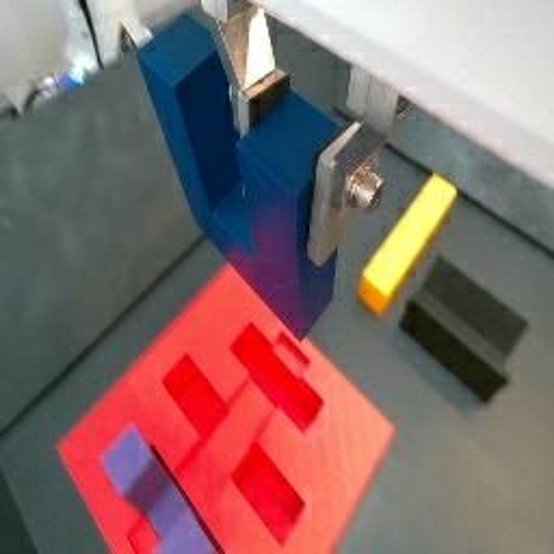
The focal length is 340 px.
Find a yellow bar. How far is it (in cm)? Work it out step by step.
Location: (405, 245)
Edge pixels: (366, 301), (446, 182)
Size in the image = √((446 − 366)² + (301 − 182)²) = 143 px
True size ≈ 20.1 cm
Distance from the camera = focal length × true size ÷ size in the image = 340 × 20.1 ÷ 143 = 47.8 cm
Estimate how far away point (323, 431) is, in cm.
32.8
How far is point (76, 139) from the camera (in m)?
0.407
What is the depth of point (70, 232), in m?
0.407
